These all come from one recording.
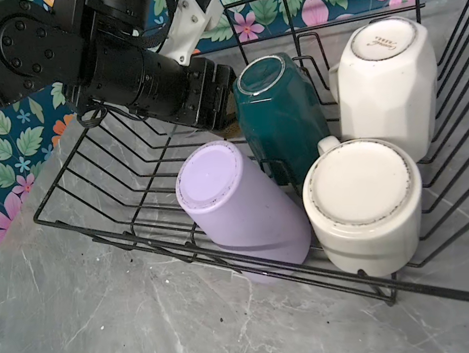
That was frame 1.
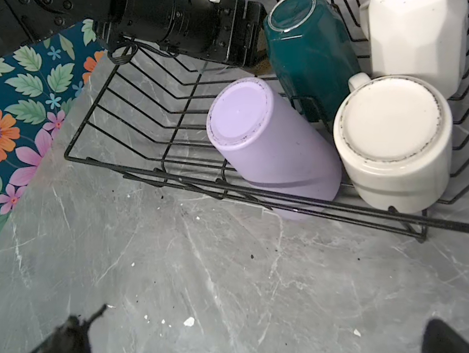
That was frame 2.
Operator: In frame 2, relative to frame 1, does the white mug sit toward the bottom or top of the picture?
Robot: Top
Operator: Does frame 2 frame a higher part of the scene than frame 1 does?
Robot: No
